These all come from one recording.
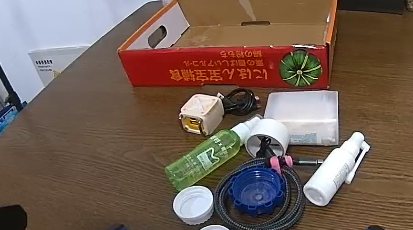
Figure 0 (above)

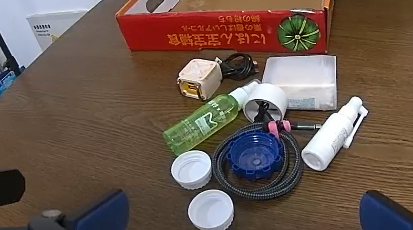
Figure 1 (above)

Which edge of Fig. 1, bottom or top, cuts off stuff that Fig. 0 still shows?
Top
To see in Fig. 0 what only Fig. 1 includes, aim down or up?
Down
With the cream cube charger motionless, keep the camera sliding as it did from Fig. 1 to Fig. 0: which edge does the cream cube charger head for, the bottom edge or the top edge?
The bottom edge
